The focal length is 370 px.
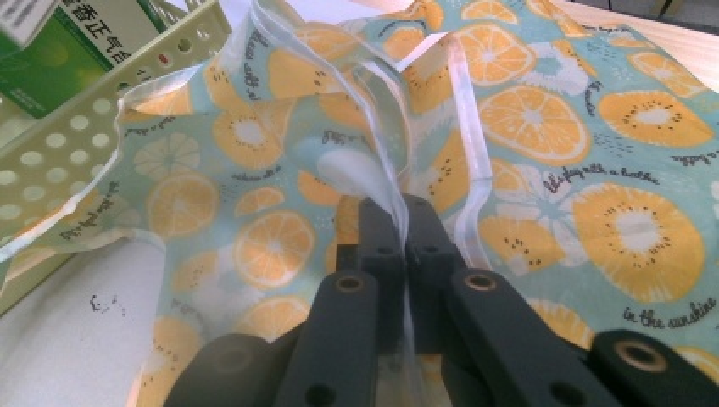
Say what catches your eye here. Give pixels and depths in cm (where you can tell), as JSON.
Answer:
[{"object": "bag", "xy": [526, 153]}, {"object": "box", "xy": [60, 43]}, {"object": "perforated basket wall", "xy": [102, 119], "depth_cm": 20.6}]

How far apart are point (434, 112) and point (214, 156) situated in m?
0.121

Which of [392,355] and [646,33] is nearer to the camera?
[392,355]

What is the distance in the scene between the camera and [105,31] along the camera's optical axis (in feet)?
0.890

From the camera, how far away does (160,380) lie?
183 millimetres

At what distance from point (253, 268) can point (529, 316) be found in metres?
0.173

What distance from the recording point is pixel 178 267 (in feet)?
0.713

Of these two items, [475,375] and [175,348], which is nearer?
[475,375]

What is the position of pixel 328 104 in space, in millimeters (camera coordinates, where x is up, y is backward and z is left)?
(45, -166, 13)

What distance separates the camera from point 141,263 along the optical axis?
0.225 m

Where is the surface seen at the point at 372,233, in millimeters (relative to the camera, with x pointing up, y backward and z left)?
(-7, -93, -4)

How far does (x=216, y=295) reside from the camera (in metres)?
0.206

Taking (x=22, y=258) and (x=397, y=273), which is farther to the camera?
(x=22, y=258)

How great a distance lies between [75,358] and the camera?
202mm

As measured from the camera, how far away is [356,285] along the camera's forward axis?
7.4 centimetres

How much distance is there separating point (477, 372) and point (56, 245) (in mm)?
235

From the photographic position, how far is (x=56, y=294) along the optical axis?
0.225 meters

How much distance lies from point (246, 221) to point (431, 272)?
0.522 feet
